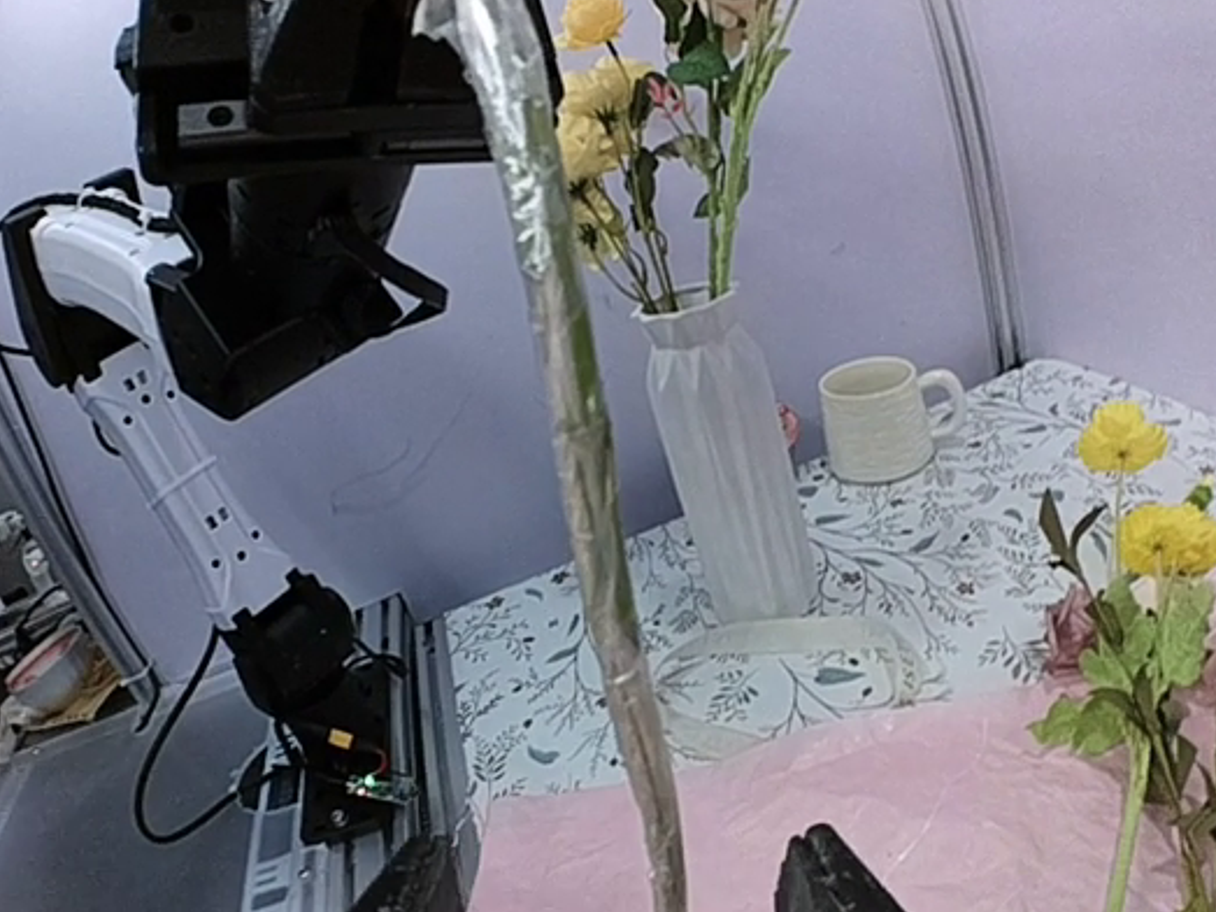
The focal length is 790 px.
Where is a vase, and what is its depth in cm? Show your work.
Pixel: (710, 385)
Endpoints: (674, 473), (784, 443)
Size in the image = √((784 - 674)² + (473 - 443)²) = 114 px
Physical size ≈ 7.4 cm
Depth = focal length × physical size / size in the image = 790 × 7.4 / 114 = 51.3 cm
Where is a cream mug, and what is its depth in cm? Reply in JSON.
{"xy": [875, 412], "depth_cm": 65.1}
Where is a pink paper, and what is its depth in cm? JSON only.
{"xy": [989, 836], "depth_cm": 33.2}
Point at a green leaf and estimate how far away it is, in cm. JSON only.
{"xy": [668, 1], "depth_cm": 39.8}
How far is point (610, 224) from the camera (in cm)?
51.2
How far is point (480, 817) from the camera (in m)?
0.47
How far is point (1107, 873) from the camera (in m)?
0.29
